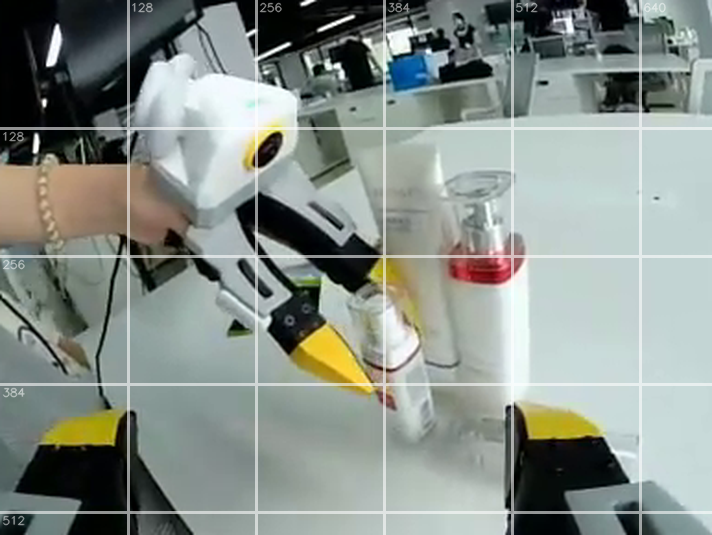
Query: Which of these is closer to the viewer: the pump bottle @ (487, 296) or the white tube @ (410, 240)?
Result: The pump bottle
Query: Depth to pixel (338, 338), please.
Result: 0.205 meters
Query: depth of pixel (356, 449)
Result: 0.263 meters
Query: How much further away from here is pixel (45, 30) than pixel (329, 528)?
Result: 2.103 meters
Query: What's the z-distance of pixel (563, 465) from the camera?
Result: 0.070 meters
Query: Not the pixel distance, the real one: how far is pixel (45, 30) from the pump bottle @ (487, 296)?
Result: 4.341 meters
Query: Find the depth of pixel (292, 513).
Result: 0.223 meters
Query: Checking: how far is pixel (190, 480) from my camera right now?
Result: 0.261 meters
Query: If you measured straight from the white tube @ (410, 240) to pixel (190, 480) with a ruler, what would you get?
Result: 0.252 meters
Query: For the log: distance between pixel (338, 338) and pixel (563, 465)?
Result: 0.146 meters
